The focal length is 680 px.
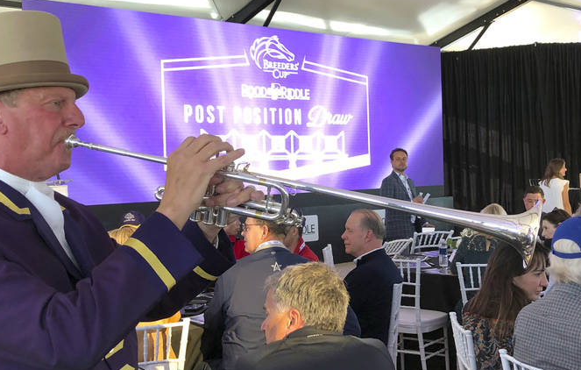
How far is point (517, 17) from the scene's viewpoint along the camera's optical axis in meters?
11.0

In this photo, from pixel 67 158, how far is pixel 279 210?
19.8 inches

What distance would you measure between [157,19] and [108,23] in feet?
2.06

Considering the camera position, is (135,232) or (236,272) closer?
(135,232)

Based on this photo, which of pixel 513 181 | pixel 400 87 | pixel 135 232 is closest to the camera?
pixel 135 232

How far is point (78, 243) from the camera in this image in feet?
4.16

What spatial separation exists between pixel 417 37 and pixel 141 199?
5.59 meters

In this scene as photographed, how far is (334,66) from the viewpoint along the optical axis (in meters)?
8.98

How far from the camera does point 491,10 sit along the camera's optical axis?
10.6m

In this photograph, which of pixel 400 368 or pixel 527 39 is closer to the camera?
pixel 400 368

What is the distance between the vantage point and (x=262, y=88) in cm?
828

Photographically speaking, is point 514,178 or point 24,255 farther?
point 514,178

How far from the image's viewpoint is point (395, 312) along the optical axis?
4002 mm

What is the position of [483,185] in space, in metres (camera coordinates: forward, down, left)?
(11.97, 0.01, -3.41)

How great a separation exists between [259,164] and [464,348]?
570cm

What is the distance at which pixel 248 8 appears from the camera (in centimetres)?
851

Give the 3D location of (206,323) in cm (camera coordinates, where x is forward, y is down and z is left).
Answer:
(341, 69, 42)

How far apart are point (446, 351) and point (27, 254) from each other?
401 centimetres

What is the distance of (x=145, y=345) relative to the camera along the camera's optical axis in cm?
310

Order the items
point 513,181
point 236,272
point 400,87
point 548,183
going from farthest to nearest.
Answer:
point 513,181, point 400,87, point 548,183, point 236,272

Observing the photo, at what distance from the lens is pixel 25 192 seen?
1.21 meters

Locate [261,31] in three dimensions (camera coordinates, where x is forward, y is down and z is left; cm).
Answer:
(830, -184, 34)

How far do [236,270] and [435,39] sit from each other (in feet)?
28.0
